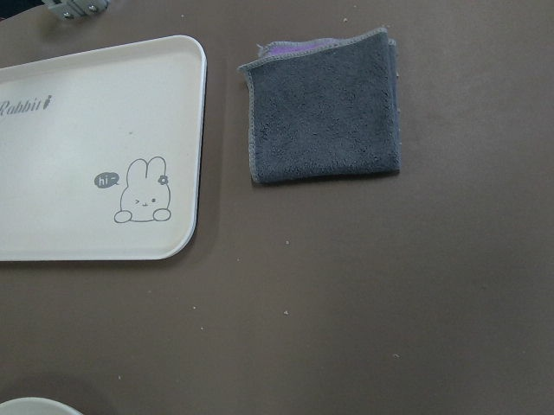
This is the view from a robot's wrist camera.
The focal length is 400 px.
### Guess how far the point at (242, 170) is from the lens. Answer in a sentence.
The camera's distance to the point at (242, 170) comes out to 0.354 meters.

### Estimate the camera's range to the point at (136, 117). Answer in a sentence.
Looking through the camera, the point at (136, 117) is about 0.399 meters away.

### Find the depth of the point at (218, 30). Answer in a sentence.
The z-distance from the camera to the point at (218, 30) is 0.398 meters.

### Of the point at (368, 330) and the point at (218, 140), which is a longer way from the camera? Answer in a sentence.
Between the point at (218, 140) and the point at (368, 330), the one that lies farther from the camera is the point at (218, 140).

